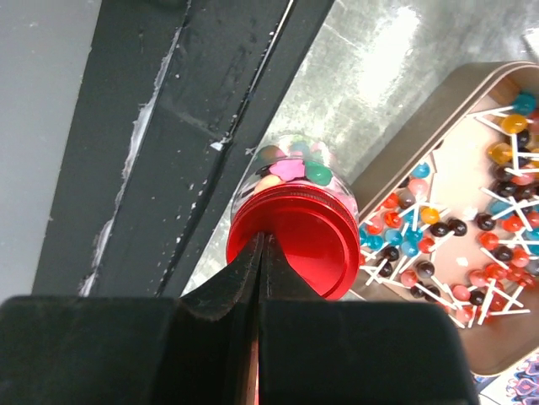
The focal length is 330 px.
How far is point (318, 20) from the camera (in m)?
0.233
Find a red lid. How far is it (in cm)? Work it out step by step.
Pixel: (313, 227)
Edges: (237, 212), (358, 256)
Size in the image = √((358 - 237)² + (256 - 212)²) = 129 px
Physical size ≈ 6.0 cm
Distance from the camera = focal length · physical size / size in the image = 330 · 6.0 / 129 = 15.3 cm
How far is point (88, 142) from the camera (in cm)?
26.9
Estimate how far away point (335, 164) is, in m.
0.212
